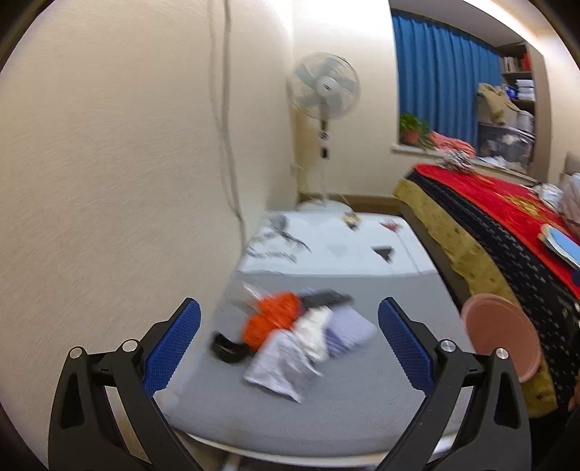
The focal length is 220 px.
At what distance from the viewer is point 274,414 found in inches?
8.62

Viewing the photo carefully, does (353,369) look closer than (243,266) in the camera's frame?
Yes

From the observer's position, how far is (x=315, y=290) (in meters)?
0.434

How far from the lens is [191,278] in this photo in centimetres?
31.8

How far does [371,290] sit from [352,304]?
0.060 meters

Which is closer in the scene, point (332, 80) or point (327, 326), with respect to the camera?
point (327, 326)

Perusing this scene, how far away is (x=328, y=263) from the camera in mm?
521

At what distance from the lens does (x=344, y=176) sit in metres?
1.658

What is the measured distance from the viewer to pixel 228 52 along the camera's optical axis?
1.127ft

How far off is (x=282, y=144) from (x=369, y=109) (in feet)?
2.767

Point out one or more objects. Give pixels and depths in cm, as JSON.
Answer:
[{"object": "lilac wrapper", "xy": [348, 330], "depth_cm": 31.8}, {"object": "orange plastic bag", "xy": [273, 319], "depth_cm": 32.0}]

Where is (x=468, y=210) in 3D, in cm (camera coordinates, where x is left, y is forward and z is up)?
(-61.1, 58.5, 9.2)

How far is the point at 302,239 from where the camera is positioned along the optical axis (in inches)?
24.44

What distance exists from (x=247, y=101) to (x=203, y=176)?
1.001 ft

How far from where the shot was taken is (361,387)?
0.814 ft

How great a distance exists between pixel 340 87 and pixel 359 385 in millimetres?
1400

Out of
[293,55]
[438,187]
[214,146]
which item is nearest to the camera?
[214,146]

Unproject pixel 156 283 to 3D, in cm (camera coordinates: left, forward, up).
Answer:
(16.5, 23.5, -5.7)
